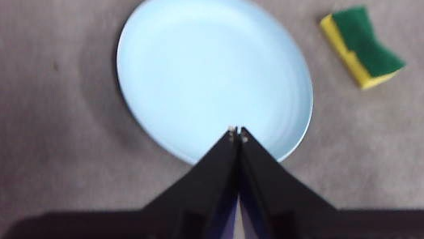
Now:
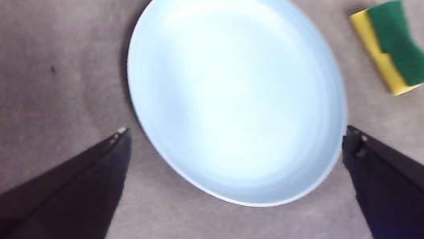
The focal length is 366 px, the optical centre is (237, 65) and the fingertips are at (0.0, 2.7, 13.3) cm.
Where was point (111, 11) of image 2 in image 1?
[103, 19]
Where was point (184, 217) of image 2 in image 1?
[168, 184]
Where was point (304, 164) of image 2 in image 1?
[276, 143]
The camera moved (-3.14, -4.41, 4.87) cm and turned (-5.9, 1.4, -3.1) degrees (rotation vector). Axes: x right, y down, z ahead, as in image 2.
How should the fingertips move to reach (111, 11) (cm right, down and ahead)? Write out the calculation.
In image 1: (103, 19)
Lens distortion: small
Without the rotation = (103, 19) rotated by (5.9, -1.4, 3.1) degrees = (94, -28)
Parallax in y = -28 - 11 = -39 px
Pixels from centre = -28 - 65 = -93 px
Depth = (focal length * move down - pixels from centre * move ahead) / parallax = (366 * (-4.41) - (-93) * 4.87) / (-39) = (-1614.06 - (-452.91)) / (-39) = -1161.15 / (-39) = 29.8 cm
Right of the camera = (x - centre x) * depth / focal length = (111 - 237) * 29.8 / 366 = -10.3 cm
Down from the camera = (y - centre y) * depth / focal length = (11 - 65) * 29.8 / 366 = -4.4 cm
Offset = (right, down, depth) - fingertips = (-10.3, -4.4, 29.8) - (0.0, 2.7, 13.3) = (-10.3, -7.1, 16.5) cm
If I closed now, would that point be between the fingertips? no
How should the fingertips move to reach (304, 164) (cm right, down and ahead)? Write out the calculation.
In image 1: (276, 143)
Lens distortion: small
Without the rotation = (276, 143) rotated by (5.9, -1.4, 3.1) degrees = (263, 106)
Parallax in y = 106 - 164 = -58 px
Pixels from centre = 106 - 65 = 41 px
Depth = (focal length * move down - pixels from centre * move ahead) / parallax = (366 * (-4.41) - 41 * 4.87) / (-58) = (-1614.06 - 199.67) / (-58) = -1813.73 / (-58) = 31.3 cm
Right of the camera = (x - centre x) * depth / focal length = (304 - 237) * 31.3 / 366 = 5.7 cm
Down from the camera = (y - centre y) * depth / focal length = (164 - 65) * 31.3 / 366 = 8.5 cm
Offset = (right, down, depth) - fingertips = (5.7, 8.5, 31.3) - (0.0, 2.7, 13.3) = (5.7, 5.8, 18.0) cm
If I closed now, would that point be between the fingertips? no
